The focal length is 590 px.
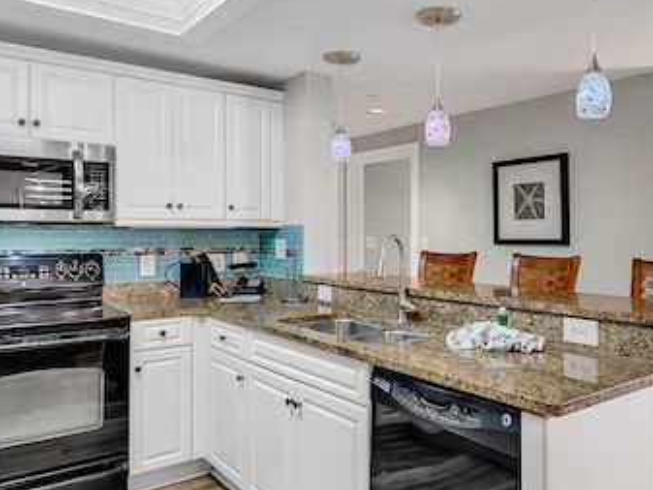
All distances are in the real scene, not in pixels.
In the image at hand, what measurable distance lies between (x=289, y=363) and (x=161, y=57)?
79.0 inches

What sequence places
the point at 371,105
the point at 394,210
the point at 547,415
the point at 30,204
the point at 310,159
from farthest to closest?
the point at 394,210
the point at 371,105
the point at 310,159
the point at 30,204
the point at 547,415

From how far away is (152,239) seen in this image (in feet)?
12.0

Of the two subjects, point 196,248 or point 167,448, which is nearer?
point 167,448

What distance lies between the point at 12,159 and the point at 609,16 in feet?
9.49

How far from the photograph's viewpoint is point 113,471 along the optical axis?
288 centimetres

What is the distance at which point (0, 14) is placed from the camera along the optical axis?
2.76 metres

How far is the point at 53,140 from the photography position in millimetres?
3072

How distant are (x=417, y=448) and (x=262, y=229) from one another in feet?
8.25

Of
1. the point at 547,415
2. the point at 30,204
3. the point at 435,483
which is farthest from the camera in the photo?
the point at 30,204

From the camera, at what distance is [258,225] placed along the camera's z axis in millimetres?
3751

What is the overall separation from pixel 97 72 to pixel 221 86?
2.24 ft

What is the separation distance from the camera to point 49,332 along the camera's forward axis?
8.89 ft

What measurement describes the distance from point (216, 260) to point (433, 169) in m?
2.31

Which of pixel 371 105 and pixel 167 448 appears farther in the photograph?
pixel 371 105

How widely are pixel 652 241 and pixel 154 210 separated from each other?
9.88ft

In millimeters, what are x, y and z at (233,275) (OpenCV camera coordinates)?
(-603, 204, 3980)

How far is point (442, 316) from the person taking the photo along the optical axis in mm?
2438

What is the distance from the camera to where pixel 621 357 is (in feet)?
5.89

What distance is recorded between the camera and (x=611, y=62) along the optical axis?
3.27m

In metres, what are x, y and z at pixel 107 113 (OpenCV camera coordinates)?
(-1.15, -0.70, 3.21)

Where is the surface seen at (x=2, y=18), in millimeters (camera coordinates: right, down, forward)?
(-1468, -1042, 2814)

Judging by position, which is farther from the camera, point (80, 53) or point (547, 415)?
point (80, 53)
